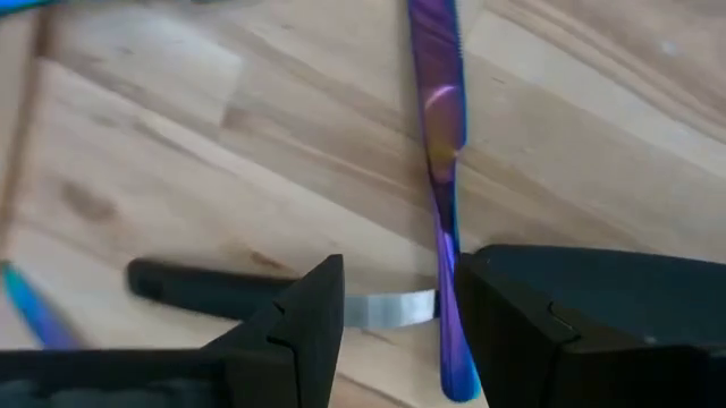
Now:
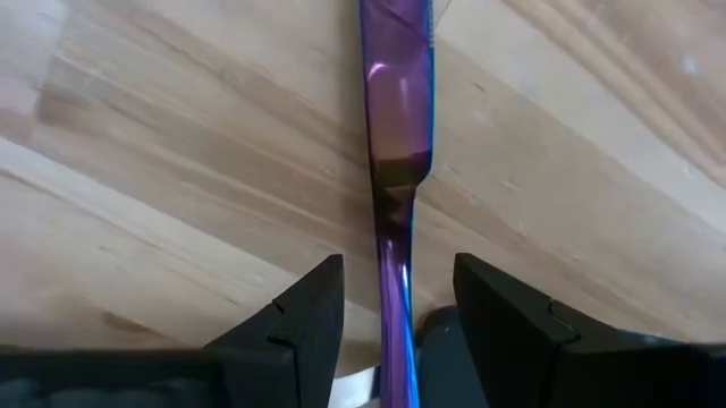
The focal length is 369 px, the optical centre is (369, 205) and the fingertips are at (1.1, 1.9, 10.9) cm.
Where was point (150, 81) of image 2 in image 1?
[287, 98]
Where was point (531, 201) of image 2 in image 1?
[549, 162]
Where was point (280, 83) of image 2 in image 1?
[364, 90]
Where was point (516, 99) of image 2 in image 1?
[528, 87]
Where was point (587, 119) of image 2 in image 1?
[587, 97]
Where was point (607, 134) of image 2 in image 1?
[606, 107]
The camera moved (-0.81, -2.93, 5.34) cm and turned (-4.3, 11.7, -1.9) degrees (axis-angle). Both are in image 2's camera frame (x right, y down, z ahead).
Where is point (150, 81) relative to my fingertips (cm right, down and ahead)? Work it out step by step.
In image 1: (287, 98)
Lens distortion: small
Corrected for the turn = (287, 98) rotated by (4.3, -11.7, 1.9) degrees = (204, 54)
Disparity in x = 204 − 150 = 54 px
Pixels from centre = 204 − 369 = -165 px
Depth = (focal length × move right − pixels from centre × move ahead) ÷ disparity = (369 × (-0.81) − (-165) × 5.34) ÷ 54 = (-298.89 − (-881.1)) ÷ 54 = 582.21 ÷ 54 = 10.8 cm
Right of the camera = (x − centre x) × depth ÷ focal length = (150 − 369) × 10.8 ÷ 369 = -6.4 cm
Down from the camera = (y − centre y) × depth ÷ focal length = (81 − 205) × 10.8 ÷ 369 = -3.6 cm
From the fingertips = (right, down, depth) − fingertips = (-6.4, -3.6, 10.8) − (1.1, 1.9, 10.9) = (-7.5, -5.5, -0.1) cm
Is that point where the fingertips would close? no
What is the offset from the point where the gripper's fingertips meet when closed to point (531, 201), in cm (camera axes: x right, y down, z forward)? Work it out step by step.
In image 1: (549, 162)
Lens distortion: small
Corrected for the turn = (549, 162) rotated by (4.3, -11.7, 1.9) degrees = (466, 142)
Disparity in x = 466 − 531 = -65 px
Pixels from centre = 466 − 369 = 97 px
Depth = (focal length × move right − pixels from centre × move ahead) ÷ disparity = (369 × (-0.81) − 97 × 5.34) ÷ (-65) = (-298.89 − 517.98) ÷ (-65) = -816.87 ÷ (-65) = 12.6 cm
Right of the camera = (x − centre x) × depth ÷ focal length = (531 − 369) × 12.6 ÷ 369 = 5.5 cm
Down from the camera = (y − centre y) × depth ÷ focal length = (201 − 205) × 12.6 ÷ 369 = -0.1 cm
From the fingertips = (right, down, depth) − fingertips = (5.5, -0.1, 12.6) − (1.1, 1.9, 10.9) = (4.4, -2.0, 1.7) cm
Is that point where the fingertips would close? no
